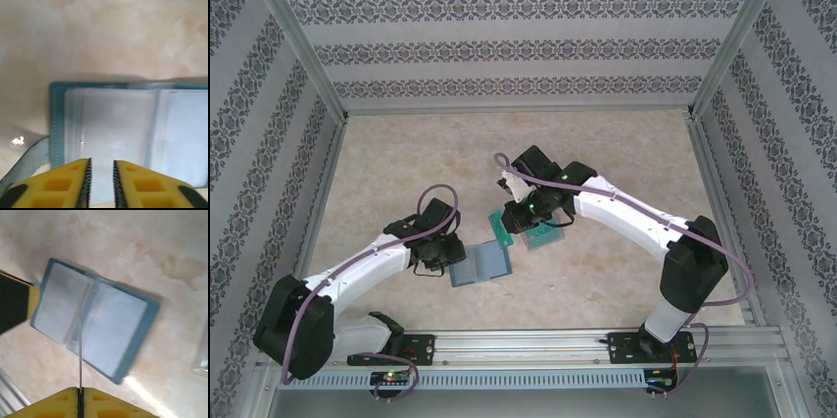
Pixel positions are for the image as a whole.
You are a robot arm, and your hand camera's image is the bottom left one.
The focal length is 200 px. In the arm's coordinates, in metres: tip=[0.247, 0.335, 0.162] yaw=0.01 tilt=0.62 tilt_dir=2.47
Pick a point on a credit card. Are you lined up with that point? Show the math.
Credit card: pixel (80, 335)
Where the gripper would land if lowered straight down: (146, 344)
Gap right in the image ≈ -0.077 m
Gap up in the image ≈ 0.007 m
Image right, in the arm's axes = (cos(yaw), sin(yaw)) = (cos(0.01), sin(0.01)) = (1.000, 0.010)
Image up, in the arm's axes = (-sin(yaw), cos(yaw)) = (-0.010, 1.000)
Move = gap right * image right + gap up * image up = -0.077 * (1.000, 0.010) + 0.007 * (-0.010, 1.000) = (-0.077, 0.006) m
Target = tip + move = (0.247, 0.335) + (-0.077, 0.006) = (0.170, 0.341) m
Distance to move = sqrt((-0.077)^2 + 0.006^2) = 0.077 m
Lined up (within 0.02 m)? 0.077 >= 0.02, so no
